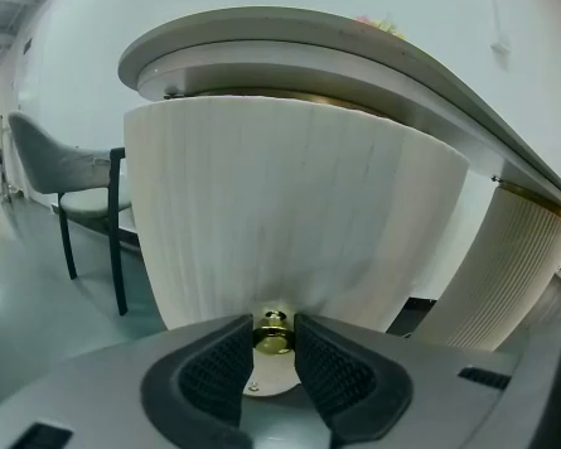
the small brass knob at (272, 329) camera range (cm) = 10.6
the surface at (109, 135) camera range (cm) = 80.2
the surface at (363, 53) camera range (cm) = 8.8
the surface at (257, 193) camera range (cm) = 9.3
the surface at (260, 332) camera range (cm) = 10.6
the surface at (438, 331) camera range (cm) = 52.7
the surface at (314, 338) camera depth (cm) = 9.2
